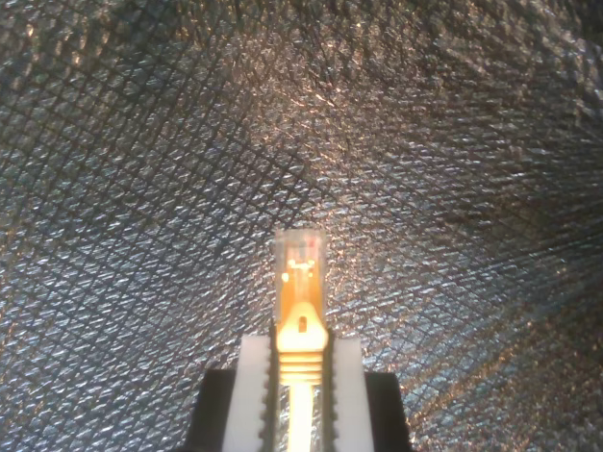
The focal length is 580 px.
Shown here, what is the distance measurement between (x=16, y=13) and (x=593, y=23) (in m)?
0.319

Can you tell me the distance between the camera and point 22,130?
322 millimetres

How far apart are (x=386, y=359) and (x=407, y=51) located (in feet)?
0.600

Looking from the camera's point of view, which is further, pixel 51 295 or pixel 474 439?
pixel 51 295

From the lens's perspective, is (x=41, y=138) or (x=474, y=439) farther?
(x=41, y=138)

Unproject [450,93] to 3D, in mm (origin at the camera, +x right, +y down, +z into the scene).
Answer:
(86, -77, 340)

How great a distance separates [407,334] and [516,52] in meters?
0.177

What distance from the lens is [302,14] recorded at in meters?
0.323

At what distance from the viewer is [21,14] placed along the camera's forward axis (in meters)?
0.309

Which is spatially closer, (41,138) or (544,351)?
(41,138)

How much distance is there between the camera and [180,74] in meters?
0.323

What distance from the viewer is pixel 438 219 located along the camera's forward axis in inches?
13.83

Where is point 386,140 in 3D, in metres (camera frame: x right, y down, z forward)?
(0.049, -0.050, 0.341)

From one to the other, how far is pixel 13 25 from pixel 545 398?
0.374 meters

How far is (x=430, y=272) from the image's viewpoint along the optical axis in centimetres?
35.5

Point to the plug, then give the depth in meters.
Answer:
[299,268], 0.132 meters

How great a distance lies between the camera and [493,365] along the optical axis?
365 mm

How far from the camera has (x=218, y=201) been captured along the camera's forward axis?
338 millimetres
